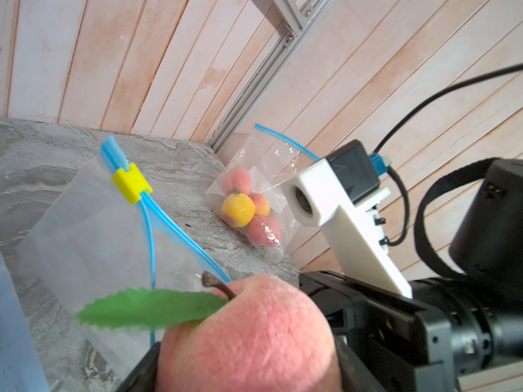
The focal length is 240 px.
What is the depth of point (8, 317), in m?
0.162
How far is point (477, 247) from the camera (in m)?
0.141
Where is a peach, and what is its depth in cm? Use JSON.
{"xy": [249, 364], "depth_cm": 6.9}
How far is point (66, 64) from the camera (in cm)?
34.1
